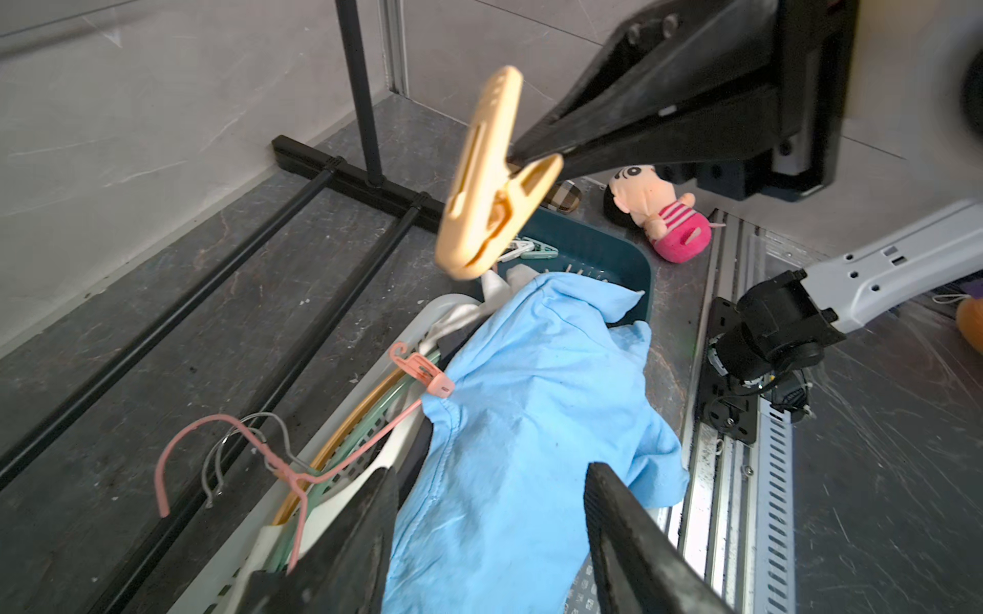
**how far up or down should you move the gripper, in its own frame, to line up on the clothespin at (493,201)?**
Up by 6.8 centimeters.

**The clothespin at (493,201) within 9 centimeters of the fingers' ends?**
Yes.

